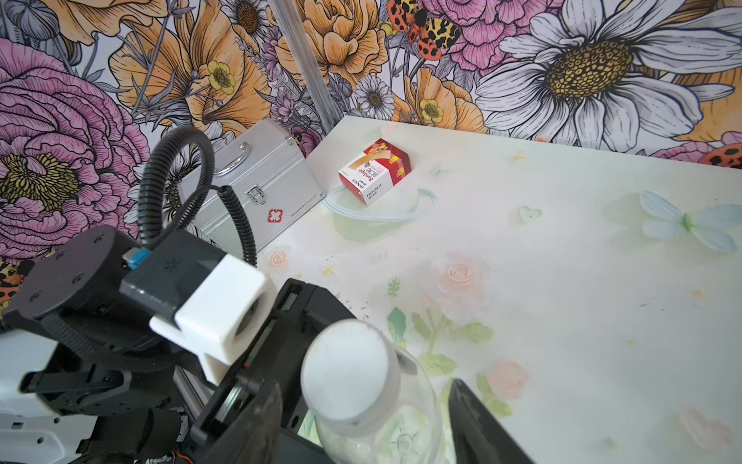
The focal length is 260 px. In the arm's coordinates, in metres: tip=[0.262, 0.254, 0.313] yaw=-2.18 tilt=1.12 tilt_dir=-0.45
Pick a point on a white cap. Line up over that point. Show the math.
White cap: pixel (347, 369)
Going straight down, the gripper lands at: (366, 390)
Offset right in the image ≈ -0.008 m
Offset up in the image ≈ 0.006 m
Image right, in the arm's axes = (cos(yaw), sin(yaw)) = (cos(-2.18), sin(-2.18)) = (-0.572, -0.820)
Image up, in the arm's axes = (-sin(yaw), cos(yaw)) = (0.820, -0.572)
Move = offset right × image right + offset up × image up = -0.008 × (-0.572, -0.820) + 0.006 × (0.820, -0.572) = (0.009, 0.003) m
Goal = tip + move = (0.262, 0.254) + (0.009, 0.003) = (0.271, 0.257) m
Length of the move = √(0.009² + 0.003²) = 0.009 m
Already lined up (within 0.02 m)? 0.009 < 0.02, so yes
